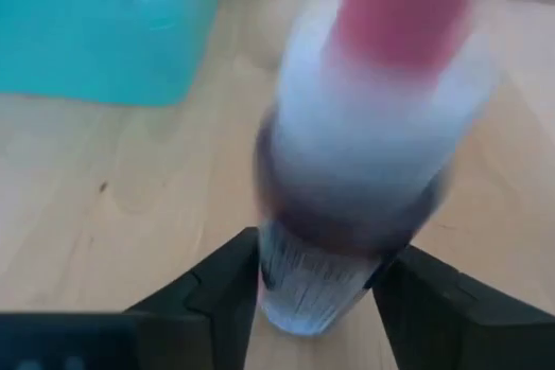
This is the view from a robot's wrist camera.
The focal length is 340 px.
planar TCP move to the bottle at (387, 84) (centimetres; positive means right and up) ... (0.3, 5.3)
